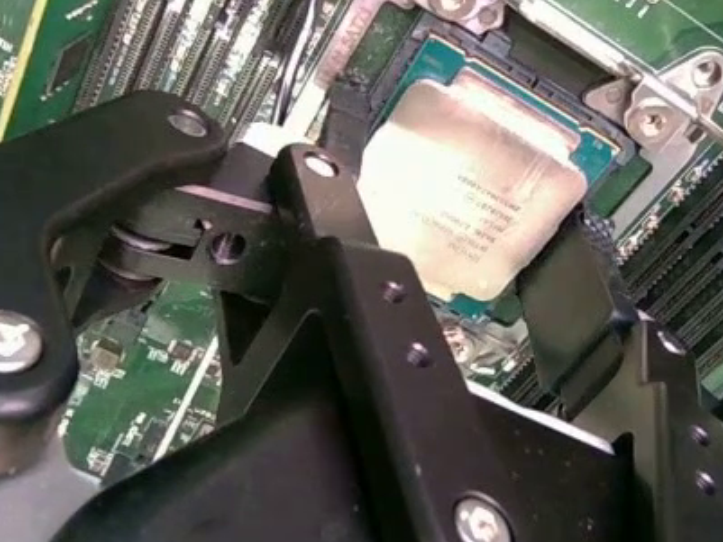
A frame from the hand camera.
Does the point at (x=473, y=364) lie beyond 4 inches of the camera? Answer yes or no. -> yes
Depth to the point at (x=136, y=193), please. -> 3.5 inches
I'd like to know the distance between the point at (x=136, y=193) and the point at (x=581, y=497). -> 2.5 inches
For my depth test, please say which of the point at (x=420, y=15) and the point at (x=276, y=411) is the farther object. -> the point at (x=420, y=15)
